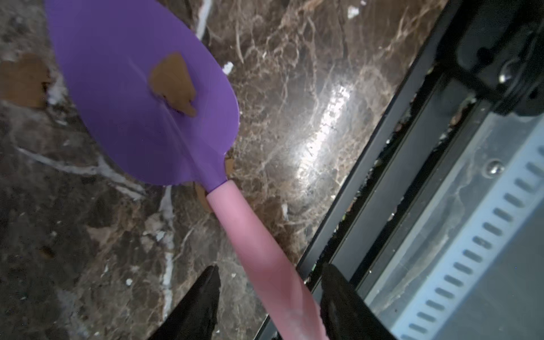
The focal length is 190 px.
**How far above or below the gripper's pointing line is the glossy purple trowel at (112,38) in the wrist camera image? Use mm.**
up: 97 millimeters

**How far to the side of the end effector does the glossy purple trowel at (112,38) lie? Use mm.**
left: 73 millimeters

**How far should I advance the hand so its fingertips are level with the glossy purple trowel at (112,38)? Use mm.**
43 millimeters

